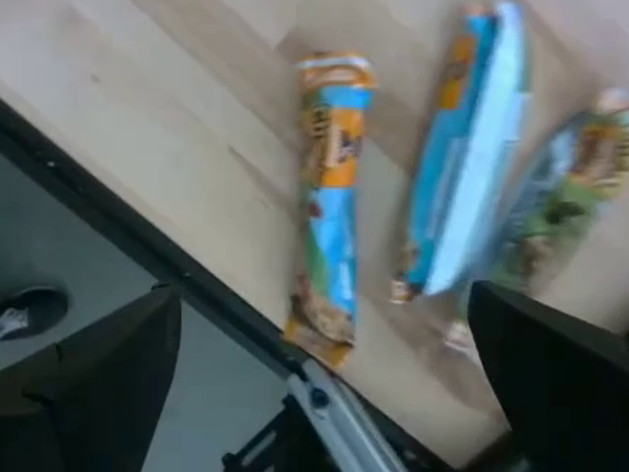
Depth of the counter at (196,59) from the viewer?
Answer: 19.5 cm.
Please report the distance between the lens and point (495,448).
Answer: 25.4 cm.
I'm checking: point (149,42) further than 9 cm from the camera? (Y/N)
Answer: Y.
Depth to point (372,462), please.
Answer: 21.0 cm.
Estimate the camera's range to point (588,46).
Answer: 19.9 cm.
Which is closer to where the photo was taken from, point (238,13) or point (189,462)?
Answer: Point (238,13).
